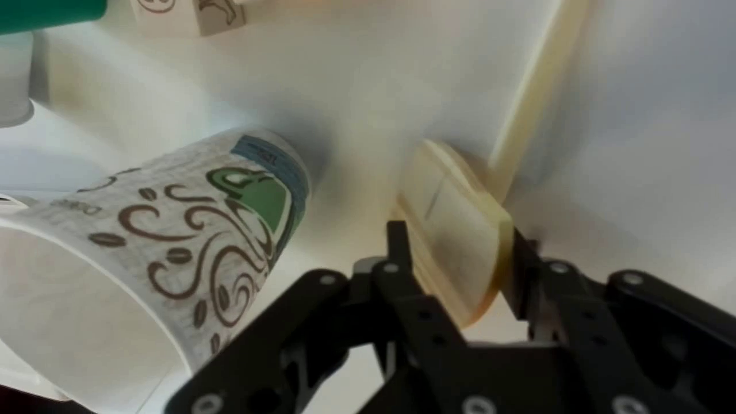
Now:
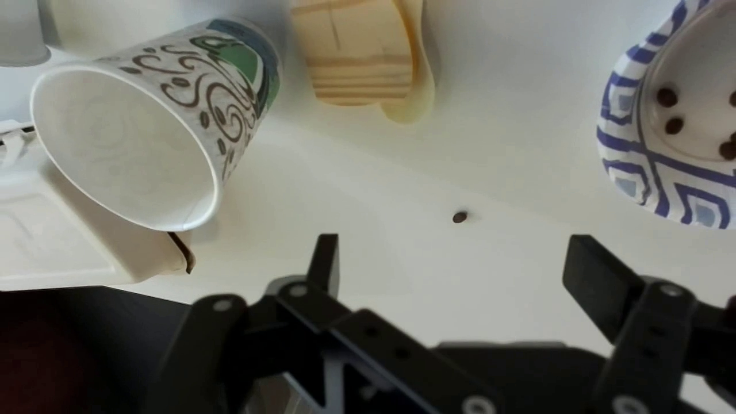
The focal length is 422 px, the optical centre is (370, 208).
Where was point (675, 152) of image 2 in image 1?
out of view
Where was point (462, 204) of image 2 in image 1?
hidden
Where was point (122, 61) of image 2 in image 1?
[102, 219]
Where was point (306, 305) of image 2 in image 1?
on the gripper
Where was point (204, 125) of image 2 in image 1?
[198, 323]
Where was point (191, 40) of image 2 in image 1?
[208, 175]
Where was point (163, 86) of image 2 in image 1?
[152, 268]
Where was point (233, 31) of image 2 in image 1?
[263, 157]
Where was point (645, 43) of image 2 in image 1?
out of view
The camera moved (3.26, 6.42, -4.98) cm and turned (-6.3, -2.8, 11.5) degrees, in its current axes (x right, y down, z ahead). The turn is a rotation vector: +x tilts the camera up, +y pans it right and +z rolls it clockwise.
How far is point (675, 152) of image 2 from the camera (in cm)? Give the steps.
Same point in image 1: out of view, so can't triangulate
Depth by eye ≈ 24.1 cm
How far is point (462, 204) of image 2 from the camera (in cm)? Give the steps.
Same point in image 1: hidden, so can't triangulate
Depth by eye ≈ 30.3 cm
